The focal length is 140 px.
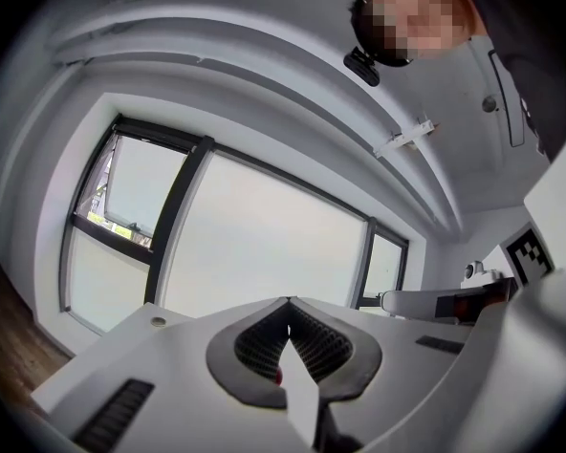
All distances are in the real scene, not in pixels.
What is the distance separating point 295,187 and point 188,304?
1183 millimetres

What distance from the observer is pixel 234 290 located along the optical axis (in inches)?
36.99

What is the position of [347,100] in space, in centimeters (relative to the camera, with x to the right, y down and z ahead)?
(33.5, -66.9, 57.8)

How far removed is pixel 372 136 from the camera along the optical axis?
2.350 feet

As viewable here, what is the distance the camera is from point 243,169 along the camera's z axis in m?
1.021

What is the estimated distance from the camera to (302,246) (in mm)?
1141

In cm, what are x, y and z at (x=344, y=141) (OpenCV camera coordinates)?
(42.8, -59.6, 87.7)

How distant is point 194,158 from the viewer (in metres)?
0.828

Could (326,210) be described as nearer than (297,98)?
No

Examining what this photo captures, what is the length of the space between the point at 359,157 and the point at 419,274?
5.219ft

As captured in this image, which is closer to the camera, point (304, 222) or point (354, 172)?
point (354, 172)

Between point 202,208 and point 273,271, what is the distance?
2.222 ft

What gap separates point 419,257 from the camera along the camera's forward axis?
1.366 meters

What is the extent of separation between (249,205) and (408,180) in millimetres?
1274

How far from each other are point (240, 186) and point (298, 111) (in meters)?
0.642

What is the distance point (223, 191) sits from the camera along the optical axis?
96.3cm

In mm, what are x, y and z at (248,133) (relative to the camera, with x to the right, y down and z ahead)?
(-207, -547, 751)

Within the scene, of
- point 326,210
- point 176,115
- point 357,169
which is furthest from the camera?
point 326,210

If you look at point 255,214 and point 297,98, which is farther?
point 255,214

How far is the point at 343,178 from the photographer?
2.980 feet

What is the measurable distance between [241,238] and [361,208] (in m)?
1.097

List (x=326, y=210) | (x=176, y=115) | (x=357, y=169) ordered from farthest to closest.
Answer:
(x=326, y=210), (x=357, y=169), (x=176, y=115)

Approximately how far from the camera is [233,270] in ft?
3.113
